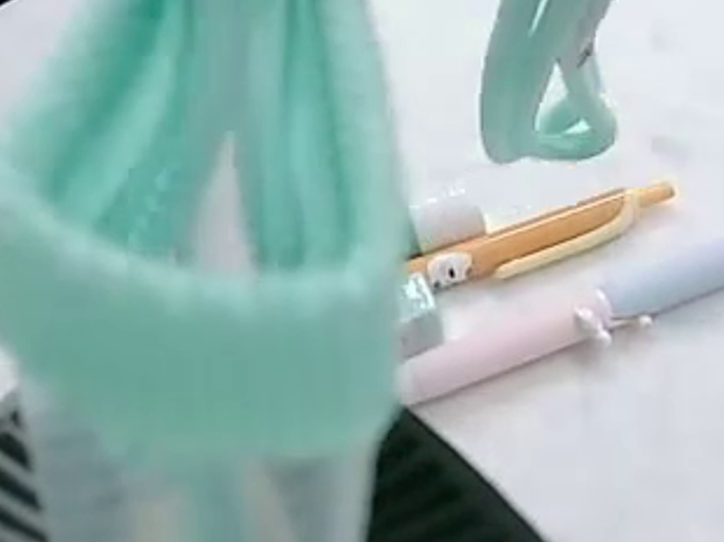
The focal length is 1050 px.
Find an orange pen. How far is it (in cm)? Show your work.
Pixel: (528, 246)
Opposite edges: (428, 279), (673, 195)
Span in pixels = √((673 − 428)² + (279 − 195)²) = 259 px
True span ≈ 7.8 cm
Distance = focal length × true span / span in pixels = 1050 × 7.8 / 259 = 31.6 cm
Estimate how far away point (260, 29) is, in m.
0.14
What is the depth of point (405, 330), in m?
0.30
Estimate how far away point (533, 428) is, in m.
0.28
